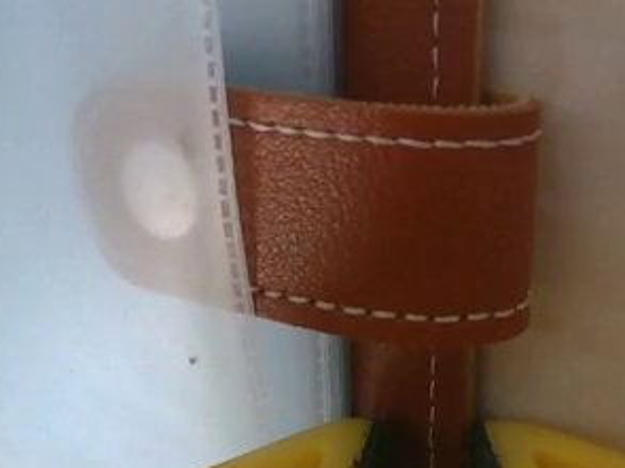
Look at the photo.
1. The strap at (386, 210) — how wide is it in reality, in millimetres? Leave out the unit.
26
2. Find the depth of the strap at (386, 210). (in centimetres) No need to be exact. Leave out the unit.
7
